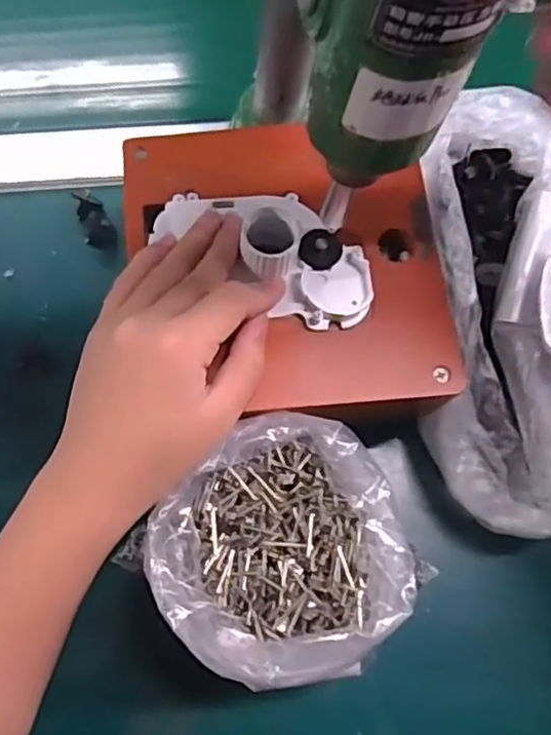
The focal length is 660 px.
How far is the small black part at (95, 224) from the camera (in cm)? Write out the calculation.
Endpoints: (85, 193), (107, 250)
Real size ≈ 3.7 cm
Apparent size = √((107 − 85)² + (250 − 193)²) = 61 px
Depth = focal length × real size ÷ apparent size = 660 × 3.7 ÷ 61 = 40.0 cm
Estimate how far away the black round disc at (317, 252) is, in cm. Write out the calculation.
Endpoints: (298, 250), (343, 250)
Real size ≈ 2.1 cm
Apparent size = 343 − 298 = 45 px
Depth = focal length × real size ÷ apparent size = 660 × 2.1 ÷ 45 = 30.8 cm
